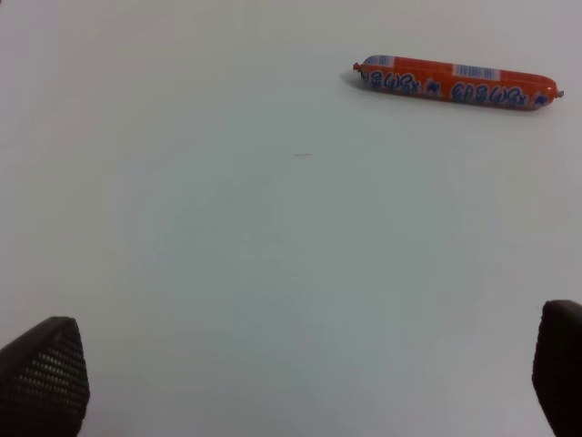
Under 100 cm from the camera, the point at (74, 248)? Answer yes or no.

yes

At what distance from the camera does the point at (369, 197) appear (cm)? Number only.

43.3

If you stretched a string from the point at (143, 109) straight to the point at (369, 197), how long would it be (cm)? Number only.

21.0

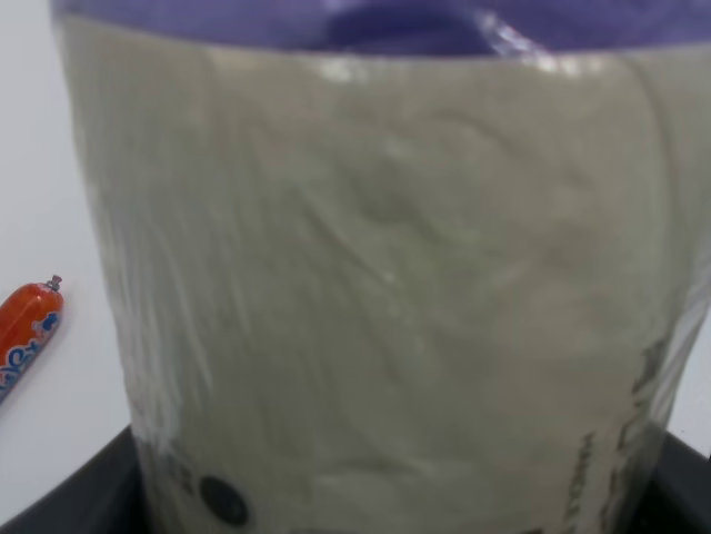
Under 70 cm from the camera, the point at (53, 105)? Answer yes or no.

yes

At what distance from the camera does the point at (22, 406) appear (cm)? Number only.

35.8

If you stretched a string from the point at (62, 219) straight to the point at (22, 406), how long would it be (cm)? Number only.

10.3

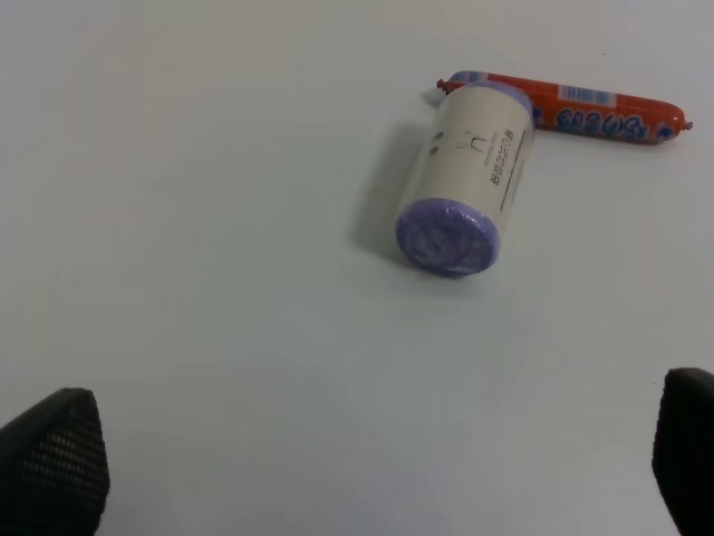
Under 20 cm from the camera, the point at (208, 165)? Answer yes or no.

no

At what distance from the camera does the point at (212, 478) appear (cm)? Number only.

34.9

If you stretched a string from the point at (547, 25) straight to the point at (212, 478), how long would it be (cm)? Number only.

43.1

